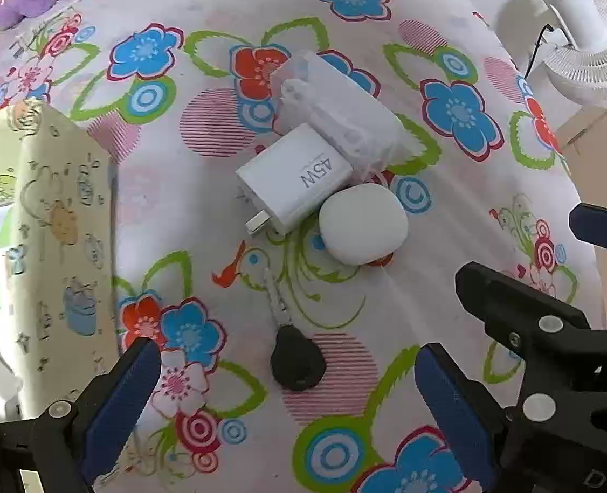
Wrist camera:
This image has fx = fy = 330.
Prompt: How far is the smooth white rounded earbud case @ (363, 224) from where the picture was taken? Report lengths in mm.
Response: roughly 194 mm

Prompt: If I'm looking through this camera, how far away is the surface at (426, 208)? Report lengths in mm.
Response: roughly 218 mm

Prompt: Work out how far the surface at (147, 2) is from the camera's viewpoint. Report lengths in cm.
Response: roughly 26.2 cm

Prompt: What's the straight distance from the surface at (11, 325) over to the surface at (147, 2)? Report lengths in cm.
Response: roughly 35.4 cm

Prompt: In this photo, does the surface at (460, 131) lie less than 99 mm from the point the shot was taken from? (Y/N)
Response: N

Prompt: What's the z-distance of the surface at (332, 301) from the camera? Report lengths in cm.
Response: roughly 19.8 cm

